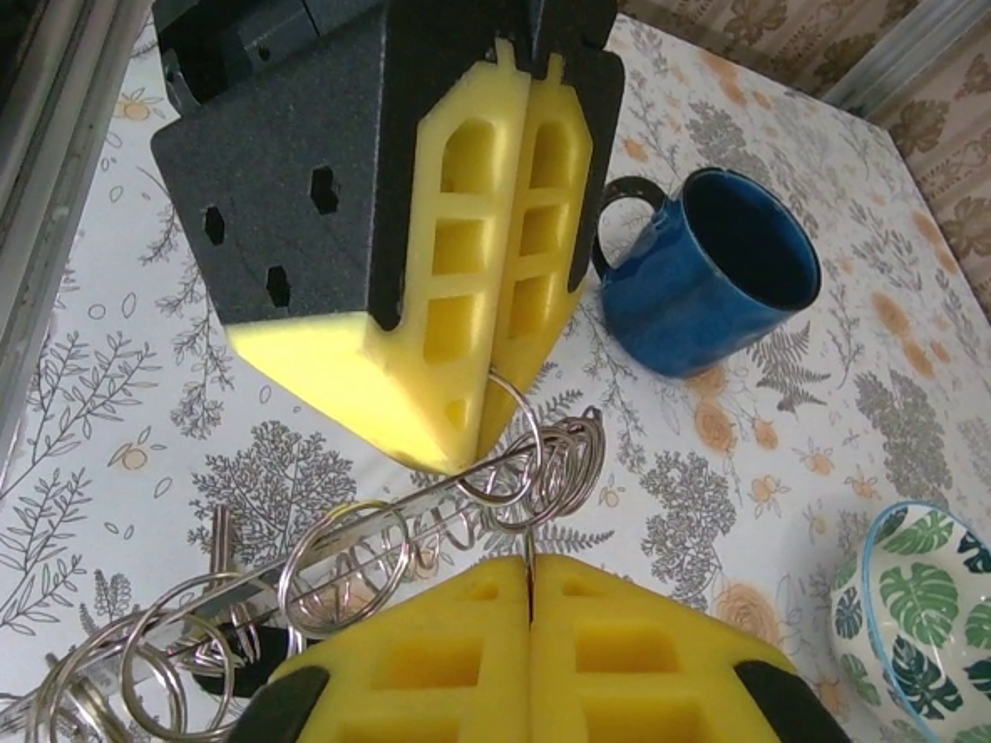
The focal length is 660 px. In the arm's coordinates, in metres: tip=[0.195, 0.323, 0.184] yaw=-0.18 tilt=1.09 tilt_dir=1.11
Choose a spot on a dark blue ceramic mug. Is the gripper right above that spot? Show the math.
Dark blue ceramic mug: at (700, 298)
Going straight down, the gripper lands at: (295, 698)
Gap right in the image ~ 0.147 m
Gap up in the image ~ 0.167 m
Image right, in the arm's axes = (cos(yaw), sin(yaw)) = (cos(-0.18), sin(-0.18)) = (0.984, -0.179)
Image up, in the arm's axes = (-sin(yaw), cos(yaw)) = (0.179, 0.984)
Move = gap right * image right + gap up * image up = 0.147 * (0.984, -0.179) + 0.167 * (0.179, 0.984) = (0.175, 0.138) m
New position = tip + move = (0.195, 0.323) + (0.175, 0.138) = (0.370, 0.461) m
Distance to move = sqrt(0.175**2 + 0.138**2) = 0.223 m
Lined up (within 0.02 m)? 0.223 >= 0.02, so no
